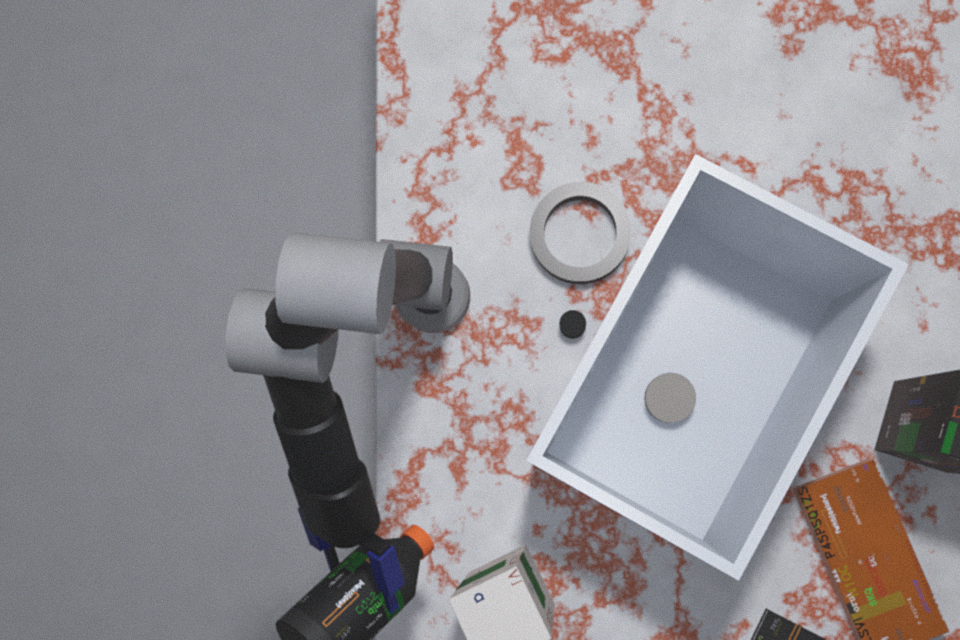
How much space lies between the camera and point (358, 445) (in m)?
1.81

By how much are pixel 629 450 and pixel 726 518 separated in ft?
0.42

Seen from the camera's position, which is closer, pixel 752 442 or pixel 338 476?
pixel 338 476

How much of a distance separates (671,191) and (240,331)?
1.877 ft

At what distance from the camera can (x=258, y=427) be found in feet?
5.99

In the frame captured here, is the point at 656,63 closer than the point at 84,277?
Yes

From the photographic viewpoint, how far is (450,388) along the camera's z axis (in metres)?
1.16

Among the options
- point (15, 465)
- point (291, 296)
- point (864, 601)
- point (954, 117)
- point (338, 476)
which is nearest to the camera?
point (291, 296)

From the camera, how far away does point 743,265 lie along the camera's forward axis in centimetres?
114.5

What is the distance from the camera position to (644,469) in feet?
3.71

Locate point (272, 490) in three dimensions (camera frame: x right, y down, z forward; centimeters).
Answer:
(-34.4, 28.2, 181.1)

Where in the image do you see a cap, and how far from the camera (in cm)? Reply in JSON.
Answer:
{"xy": [572, 324], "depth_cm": 113.3}

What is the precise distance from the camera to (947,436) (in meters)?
0.92

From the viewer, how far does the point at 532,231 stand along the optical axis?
114.5 cm

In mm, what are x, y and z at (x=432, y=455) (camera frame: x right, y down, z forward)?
(-50, 143, 1153)

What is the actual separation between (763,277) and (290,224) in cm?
95.3

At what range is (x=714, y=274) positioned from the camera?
1.15 m

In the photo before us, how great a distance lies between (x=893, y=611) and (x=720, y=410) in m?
0.26
